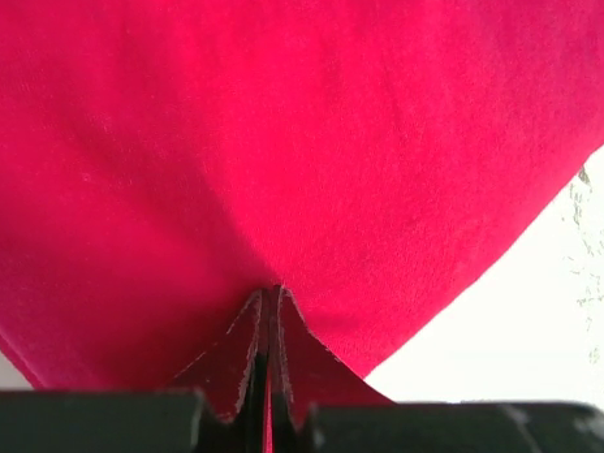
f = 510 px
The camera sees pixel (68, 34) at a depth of 4.5 in.
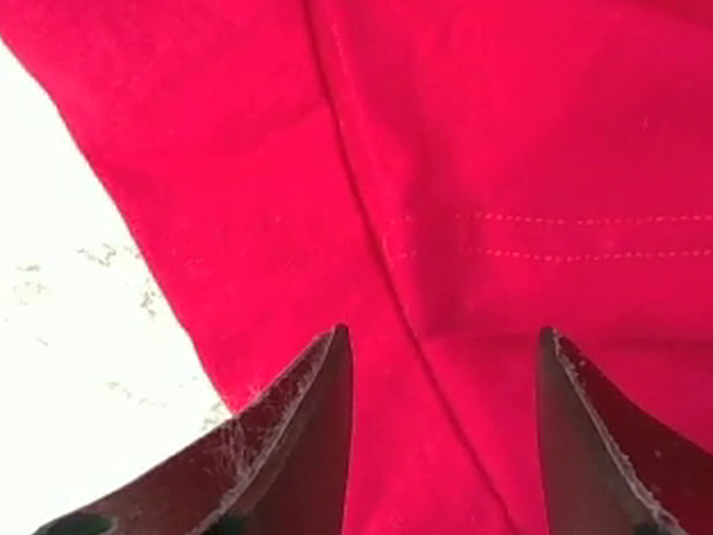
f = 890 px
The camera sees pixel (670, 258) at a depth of 6.5 in.
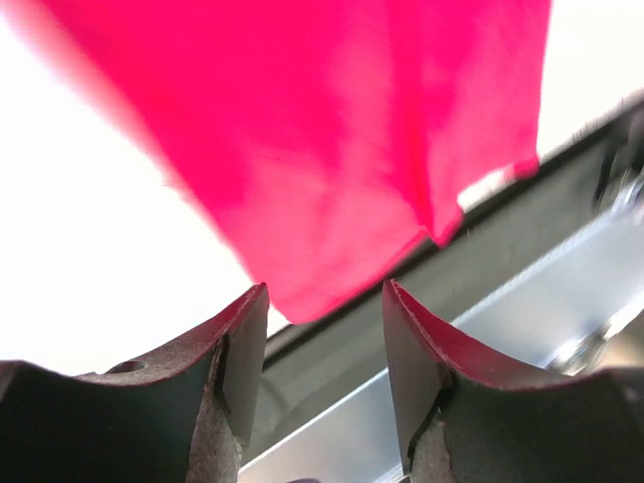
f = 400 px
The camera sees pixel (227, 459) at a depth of 3.5 in.
